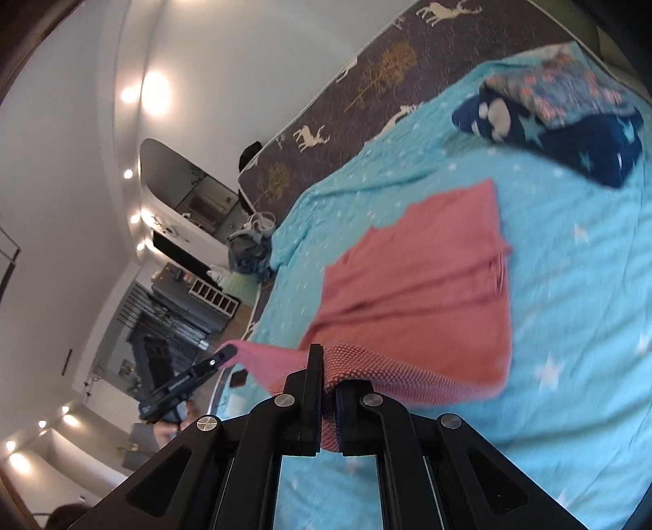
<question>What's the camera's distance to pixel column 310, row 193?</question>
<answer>1161 mm</answer>
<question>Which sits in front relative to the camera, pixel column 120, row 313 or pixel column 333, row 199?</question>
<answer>Pixel column 333, row 199</answer>
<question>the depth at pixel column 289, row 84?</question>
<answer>1060 mm</answer>
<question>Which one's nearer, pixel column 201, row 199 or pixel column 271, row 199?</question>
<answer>Pixel column 271, row 199</answer>
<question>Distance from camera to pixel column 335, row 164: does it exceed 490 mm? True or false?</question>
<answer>True</answer>
